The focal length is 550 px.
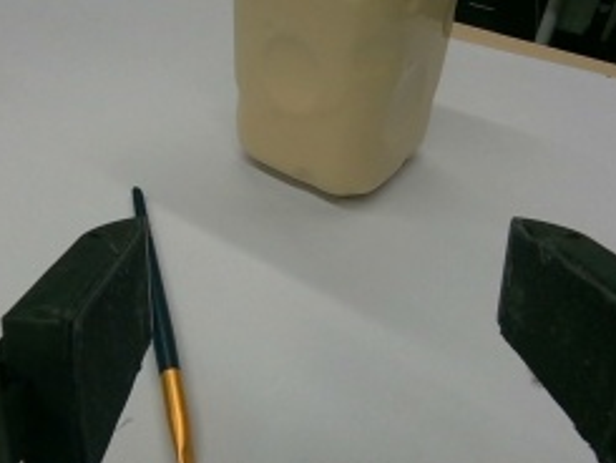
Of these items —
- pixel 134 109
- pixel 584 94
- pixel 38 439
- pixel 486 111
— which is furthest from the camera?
pixel 584 94

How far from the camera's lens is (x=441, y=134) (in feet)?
1.07

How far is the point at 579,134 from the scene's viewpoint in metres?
0.34

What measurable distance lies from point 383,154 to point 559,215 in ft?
0.31

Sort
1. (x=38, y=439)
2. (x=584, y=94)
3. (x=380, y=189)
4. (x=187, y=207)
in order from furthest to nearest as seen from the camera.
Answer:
(x=584, y=94) → (x=380, y=189) → (x=187, y=207) → (x=38, y=439)

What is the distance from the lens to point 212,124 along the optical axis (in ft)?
1.04

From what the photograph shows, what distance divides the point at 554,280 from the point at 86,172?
0.808 ft

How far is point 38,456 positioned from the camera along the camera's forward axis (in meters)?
0.07

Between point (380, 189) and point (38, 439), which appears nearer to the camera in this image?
point (38, 439)

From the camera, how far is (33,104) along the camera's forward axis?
1.061ft

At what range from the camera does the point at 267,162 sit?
0.28 m

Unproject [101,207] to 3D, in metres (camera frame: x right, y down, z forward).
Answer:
(-0.099, -0.011, 0.256)

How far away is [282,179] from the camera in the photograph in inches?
11.09

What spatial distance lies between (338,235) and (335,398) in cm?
8.5

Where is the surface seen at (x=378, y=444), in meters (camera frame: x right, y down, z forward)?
(0.022, 0.068, 0.179)

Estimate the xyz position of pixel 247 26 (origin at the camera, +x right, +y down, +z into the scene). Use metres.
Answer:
(-0.026, -0.089, 0.234)

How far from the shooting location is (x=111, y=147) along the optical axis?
0.968ft

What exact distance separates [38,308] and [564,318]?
73 mm

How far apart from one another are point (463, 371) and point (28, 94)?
29.9 centimetres

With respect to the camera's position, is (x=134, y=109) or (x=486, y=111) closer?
(x=134, y=109)

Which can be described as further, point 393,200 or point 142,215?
point 393,200

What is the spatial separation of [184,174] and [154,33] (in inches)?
7.53

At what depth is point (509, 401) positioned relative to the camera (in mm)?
195
